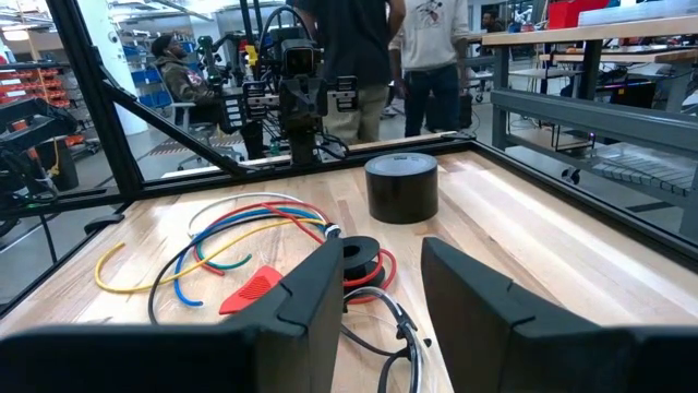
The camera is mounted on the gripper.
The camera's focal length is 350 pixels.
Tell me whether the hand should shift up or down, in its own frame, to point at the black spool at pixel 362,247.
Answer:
Down
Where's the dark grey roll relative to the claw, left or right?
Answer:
Right
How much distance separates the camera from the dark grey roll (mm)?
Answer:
475 mm
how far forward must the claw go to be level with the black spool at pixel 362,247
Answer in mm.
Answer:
242 mm
